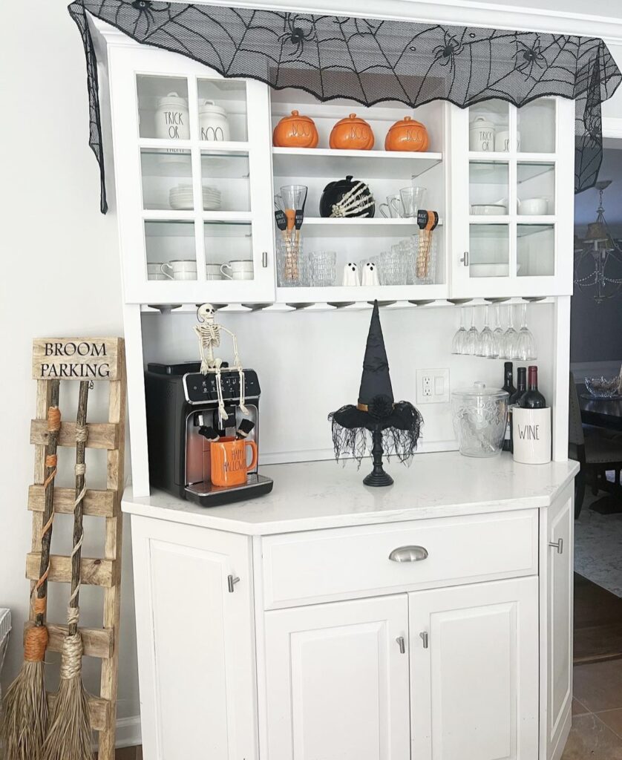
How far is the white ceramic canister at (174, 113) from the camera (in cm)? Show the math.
Endpoints: (172, 92), (172, 140)
Physical span ~ 13.8 cm
Apparent span = 140 - 92 = 48 px
Focal length ~ 650 px
Distance = focal length * physical span / apparent span = 650 * 13.8 / 48 = 186.9 cm
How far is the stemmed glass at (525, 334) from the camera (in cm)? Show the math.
Endpoints: (527, 304), (525, 362)
Physical span ~ 19.1 cm
Apparent span = sqrt((527 - 525)**2 + (362 - 304)**2) = 58 px
Distance = focal length * physical span / apparent span = 650 * 19.1 / 58 = 214.1 cm
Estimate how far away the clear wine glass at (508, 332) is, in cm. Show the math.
Endpoints: (509, 304), (508, 360)
Physical span ~ 18.7 cm
Apparent span = sqrt((509 - 508)**2 + (360 - 304)**2) = 56 px
Distance = focal length * physical span / apparent span = 650 * 18.7 / 56 = 217.1 cm
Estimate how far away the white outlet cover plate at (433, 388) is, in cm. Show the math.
Endpoints: (432, 369), (432, 403)
Physical span ~ 13.1 cm
Apparent span = 403 - 369 = 34 px
Distance = focal length * physical span / apparent span = 650 * 13.1 / 34 = 250.4 cm
